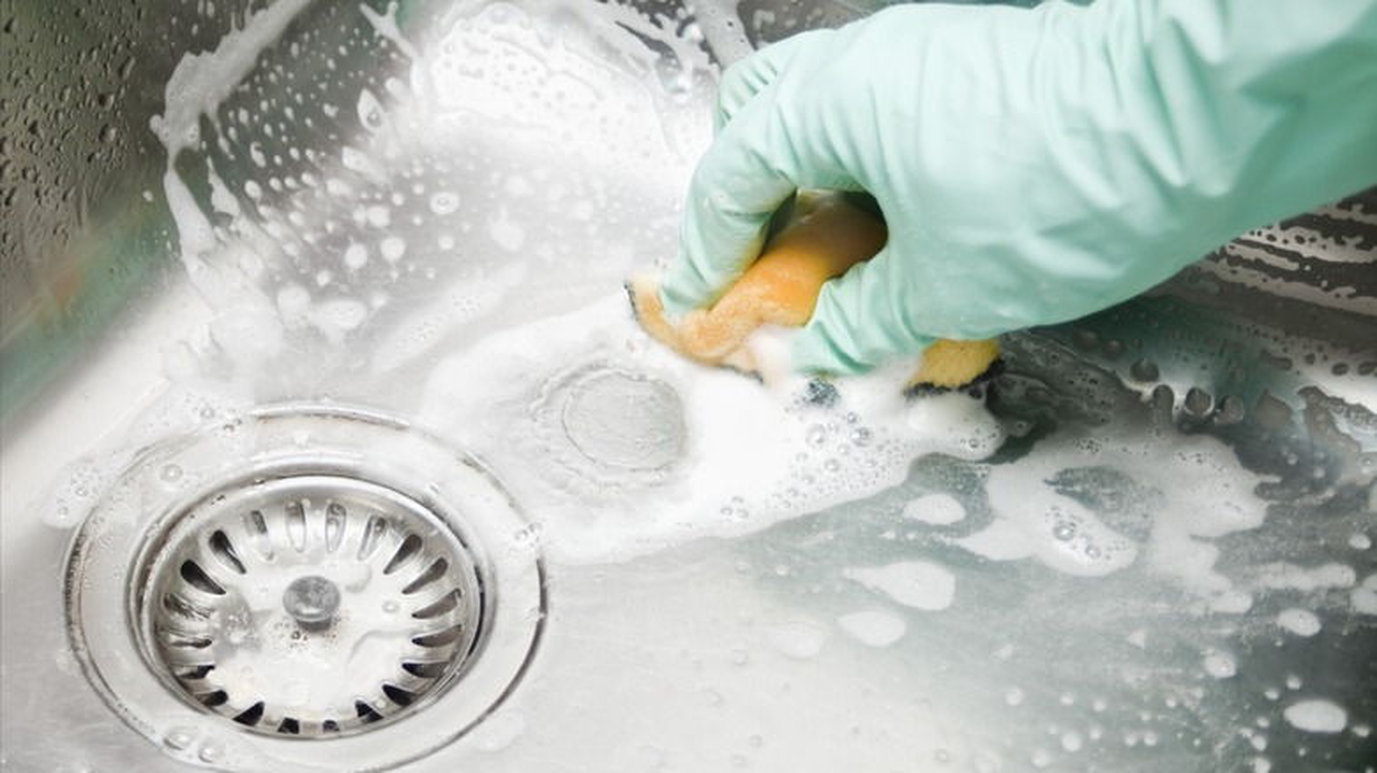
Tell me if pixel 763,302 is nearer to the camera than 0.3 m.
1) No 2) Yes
1
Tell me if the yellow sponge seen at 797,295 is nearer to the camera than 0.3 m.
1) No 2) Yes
1
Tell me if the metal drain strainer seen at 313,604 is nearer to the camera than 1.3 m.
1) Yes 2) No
1
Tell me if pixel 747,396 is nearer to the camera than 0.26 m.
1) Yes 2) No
2
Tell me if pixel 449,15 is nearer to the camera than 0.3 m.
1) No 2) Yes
1
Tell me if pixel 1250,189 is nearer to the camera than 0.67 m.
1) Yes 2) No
1
